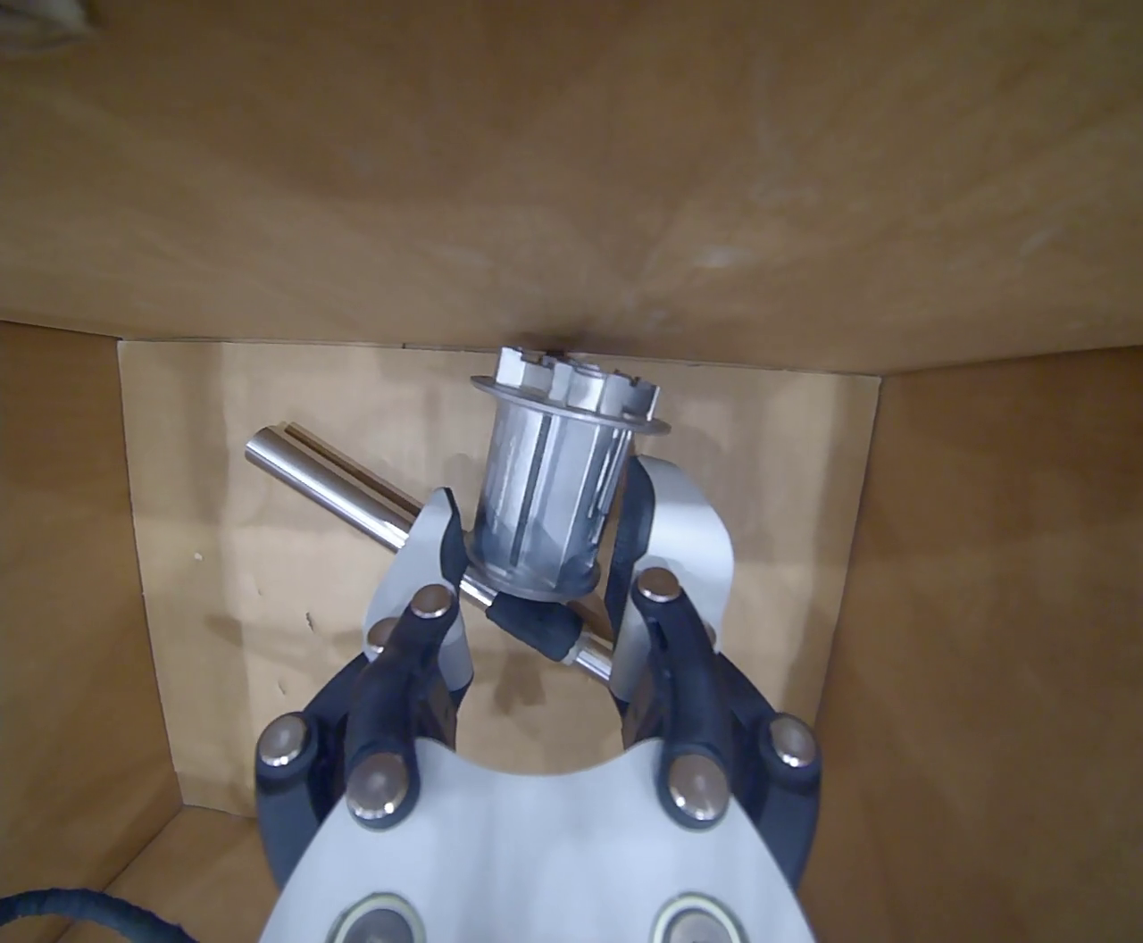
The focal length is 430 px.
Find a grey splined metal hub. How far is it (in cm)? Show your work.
Location: (556, 471)
Edge pixels: (513, 597), (581, 363)
Size in the image = √((581 - 513)² + (597 - 363)²) = 244 px
Actual size ≈ 6.5 cm
Distance = focal length × actual size / size in the image = 430 × 6.5 / 244 = 11.5 cm
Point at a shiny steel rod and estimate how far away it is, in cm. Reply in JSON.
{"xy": [328, 471], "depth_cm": 15.4}
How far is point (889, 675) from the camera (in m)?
0.140
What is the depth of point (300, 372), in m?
0.157
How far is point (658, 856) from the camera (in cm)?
5.1
